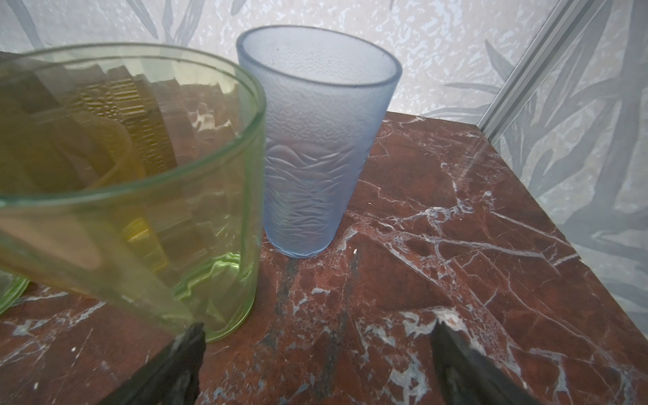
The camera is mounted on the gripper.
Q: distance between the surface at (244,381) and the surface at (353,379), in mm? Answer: Just about 68 mm.
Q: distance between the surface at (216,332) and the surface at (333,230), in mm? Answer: Just about 104 mm.
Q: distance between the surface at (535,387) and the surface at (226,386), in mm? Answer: Just about 207 mm.
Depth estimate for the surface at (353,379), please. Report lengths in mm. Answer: The surface at (353,379) sits about 147 mm away.
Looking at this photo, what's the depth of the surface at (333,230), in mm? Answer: The surface at (333,230) sits about 189 mm away.
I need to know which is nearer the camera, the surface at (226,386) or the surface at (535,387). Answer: The surface at (226,386) is the nearer one.
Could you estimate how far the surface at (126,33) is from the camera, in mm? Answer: It's about 373 mm away.
